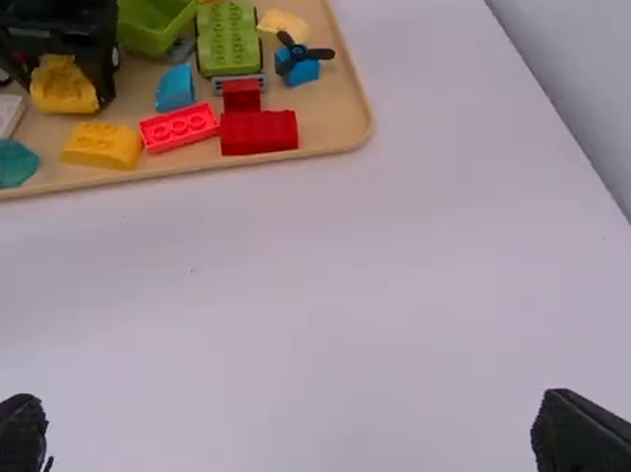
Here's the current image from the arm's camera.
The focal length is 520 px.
Input: Check whether the yellow block seen at x=97, y=144 measures more than 2 cm from side to side. (yes/no)
Output: Yes.
Input: how far away is the yellow block seen at x=97, y=144 from the camera in this shot
I need it in cm. Tell me briefly.
Output: 41.0 cm, roughly.
Input: Length of the yellow block seen at x=97, y=144 in cm? Tell me briefly.
Output: My estimate is 5.7 cm.
Input: In the real world, how long is the pink-red block seen at x=167, y=131 in cm? Tell me briefly.
Output: Around 6.4 cm long.
